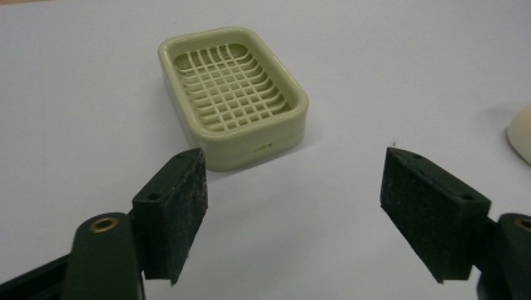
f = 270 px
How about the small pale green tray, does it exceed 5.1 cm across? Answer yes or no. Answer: Yes.
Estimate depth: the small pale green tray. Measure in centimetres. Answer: 20.7 cm.
